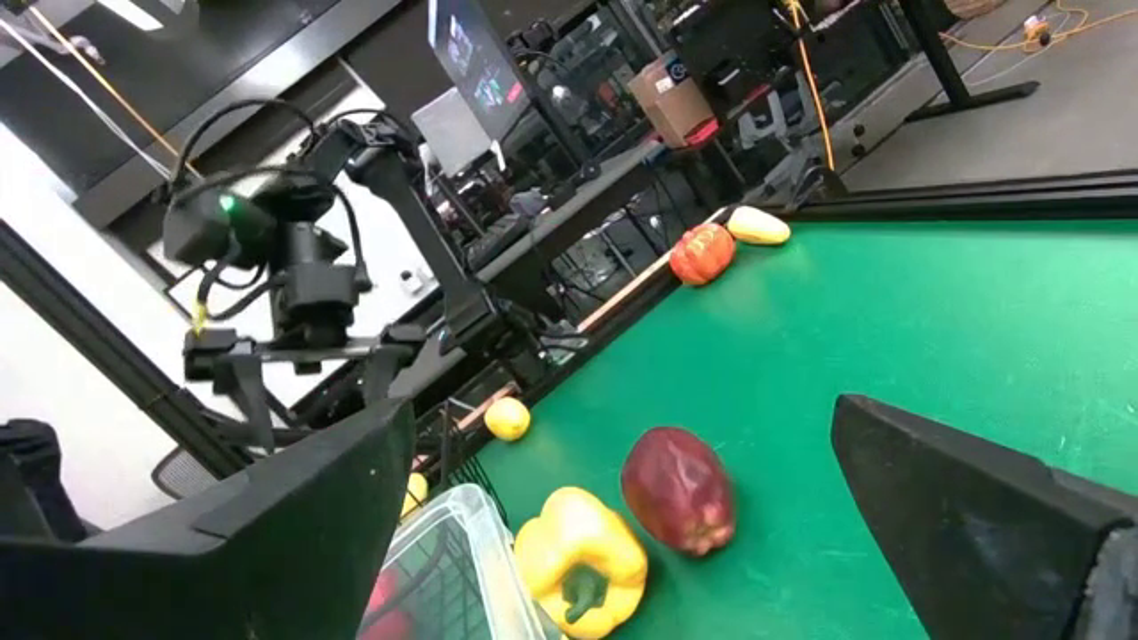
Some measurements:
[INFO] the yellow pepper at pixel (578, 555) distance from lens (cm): 32.4
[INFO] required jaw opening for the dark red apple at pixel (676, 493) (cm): 7.9
